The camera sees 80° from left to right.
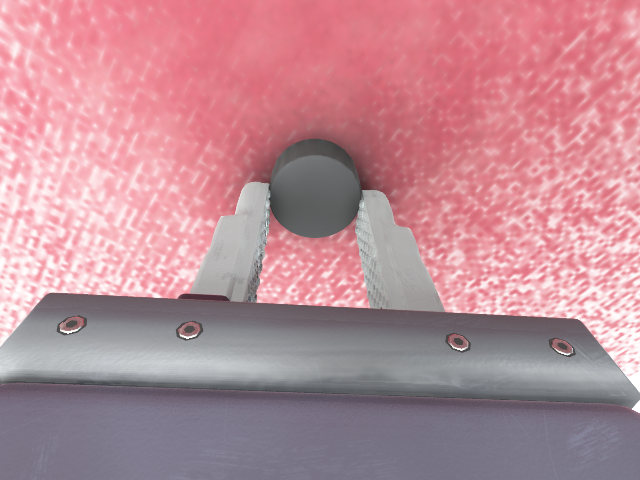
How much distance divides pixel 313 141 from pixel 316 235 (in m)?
0.040

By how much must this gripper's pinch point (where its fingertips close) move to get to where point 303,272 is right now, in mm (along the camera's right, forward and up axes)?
(-6, 40, -31)

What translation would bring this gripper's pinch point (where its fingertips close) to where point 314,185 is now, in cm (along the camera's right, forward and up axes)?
(0.0, -1.1, 0.8)

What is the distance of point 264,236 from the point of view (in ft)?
0.456

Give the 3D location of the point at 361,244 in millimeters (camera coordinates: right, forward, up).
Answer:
(16, 147, -2)

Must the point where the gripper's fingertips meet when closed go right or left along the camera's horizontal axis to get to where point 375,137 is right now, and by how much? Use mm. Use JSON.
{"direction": "right", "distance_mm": 26}

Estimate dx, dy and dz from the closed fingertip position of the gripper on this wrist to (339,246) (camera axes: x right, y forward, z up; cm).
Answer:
(1.2, 3.1, -1.7)

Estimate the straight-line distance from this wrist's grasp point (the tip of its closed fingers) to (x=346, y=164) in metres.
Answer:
0.024

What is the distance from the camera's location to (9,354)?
0.062m

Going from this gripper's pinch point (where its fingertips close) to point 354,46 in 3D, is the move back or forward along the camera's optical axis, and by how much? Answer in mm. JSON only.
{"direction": "back", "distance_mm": 19}

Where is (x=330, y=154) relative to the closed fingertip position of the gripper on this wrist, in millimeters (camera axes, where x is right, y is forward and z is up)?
(7, -14, 19)

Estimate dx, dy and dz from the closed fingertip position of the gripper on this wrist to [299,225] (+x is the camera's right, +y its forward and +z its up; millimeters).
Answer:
(-6, 0, -8)

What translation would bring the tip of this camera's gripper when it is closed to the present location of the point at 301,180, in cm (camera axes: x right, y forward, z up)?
(-0.5, -1.2, 1.0)

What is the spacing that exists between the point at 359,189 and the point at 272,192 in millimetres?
35

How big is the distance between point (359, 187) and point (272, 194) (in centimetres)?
3.5

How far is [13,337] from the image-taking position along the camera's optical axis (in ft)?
0.214

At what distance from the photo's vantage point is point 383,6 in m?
0.137

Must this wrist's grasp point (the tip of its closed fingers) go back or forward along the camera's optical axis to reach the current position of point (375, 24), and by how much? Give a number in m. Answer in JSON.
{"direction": "back", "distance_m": 0.023}

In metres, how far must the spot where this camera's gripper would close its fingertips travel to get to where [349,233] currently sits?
0.034

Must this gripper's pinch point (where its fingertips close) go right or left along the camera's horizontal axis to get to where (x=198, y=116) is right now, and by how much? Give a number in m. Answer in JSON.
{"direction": "left", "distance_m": 0.048}
